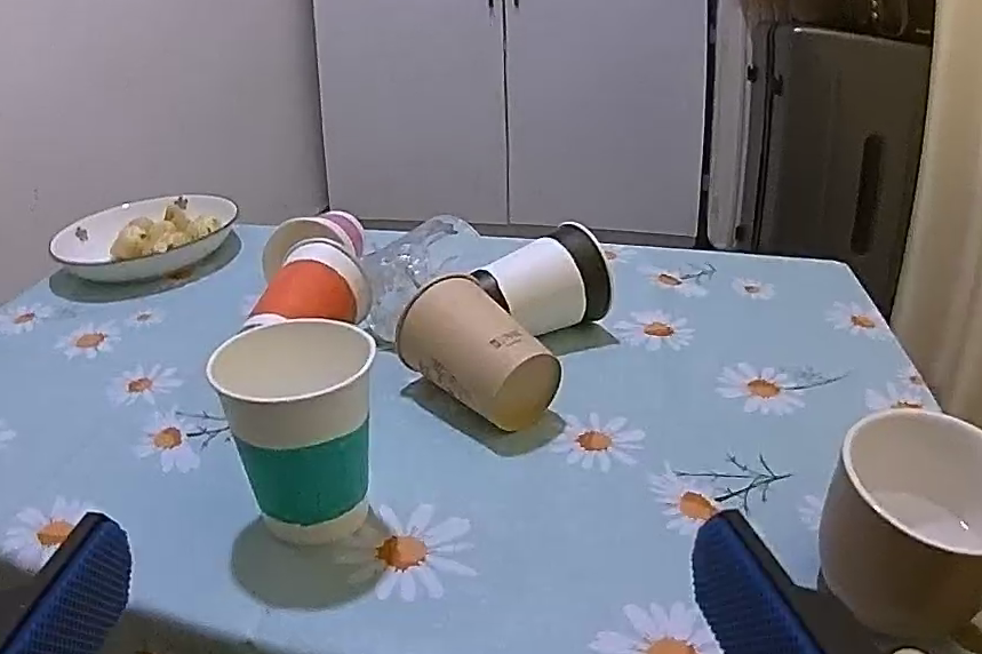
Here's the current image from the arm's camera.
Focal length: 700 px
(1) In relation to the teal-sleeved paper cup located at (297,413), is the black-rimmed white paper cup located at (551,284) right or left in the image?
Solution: right
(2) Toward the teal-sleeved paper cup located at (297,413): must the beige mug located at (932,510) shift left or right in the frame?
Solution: left
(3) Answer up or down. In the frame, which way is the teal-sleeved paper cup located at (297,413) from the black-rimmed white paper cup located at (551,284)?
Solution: down
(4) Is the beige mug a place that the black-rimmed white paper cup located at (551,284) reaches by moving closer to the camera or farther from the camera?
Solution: closer
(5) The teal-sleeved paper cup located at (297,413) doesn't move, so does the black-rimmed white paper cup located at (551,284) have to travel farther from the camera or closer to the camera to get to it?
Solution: closer
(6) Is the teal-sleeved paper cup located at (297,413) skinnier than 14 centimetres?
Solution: yes
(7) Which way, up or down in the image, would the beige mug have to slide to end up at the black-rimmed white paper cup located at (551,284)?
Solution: up
